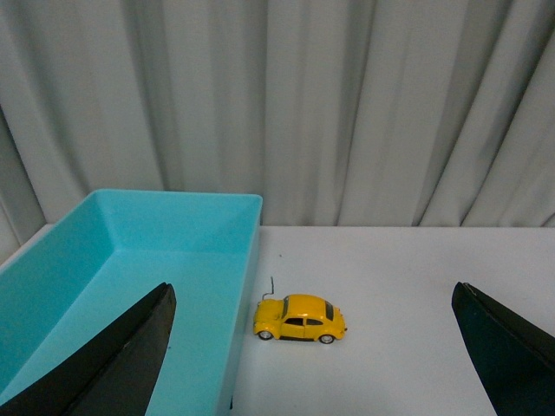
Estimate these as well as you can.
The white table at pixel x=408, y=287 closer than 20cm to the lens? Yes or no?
No.
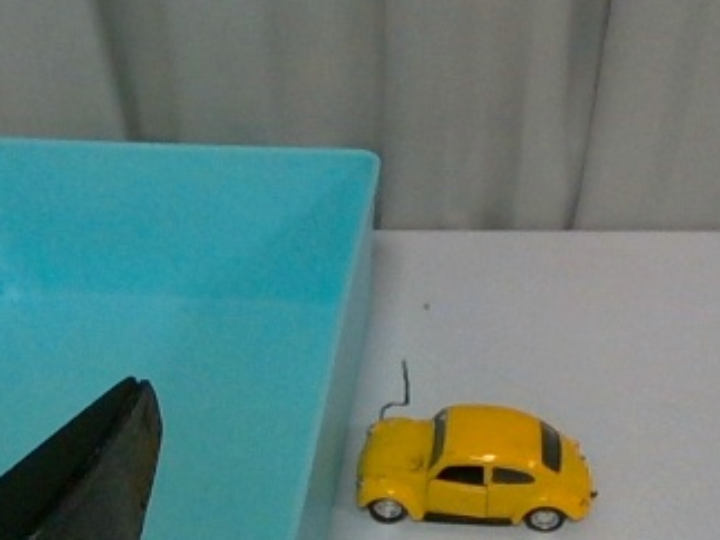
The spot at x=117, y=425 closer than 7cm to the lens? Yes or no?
No.
